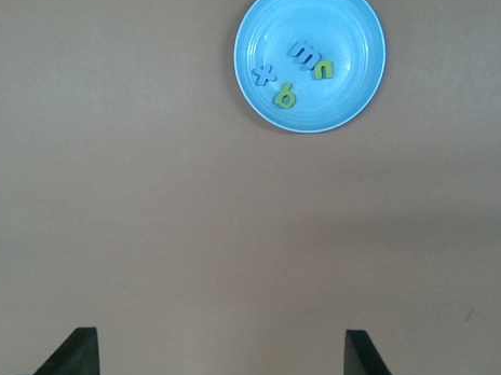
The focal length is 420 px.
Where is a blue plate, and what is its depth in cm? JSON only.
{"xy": [310, 44], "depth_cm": 56.6}
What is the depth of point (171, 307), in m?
0.645
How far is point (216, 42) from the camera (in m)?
0.574
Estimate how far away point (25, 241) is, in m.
0.631
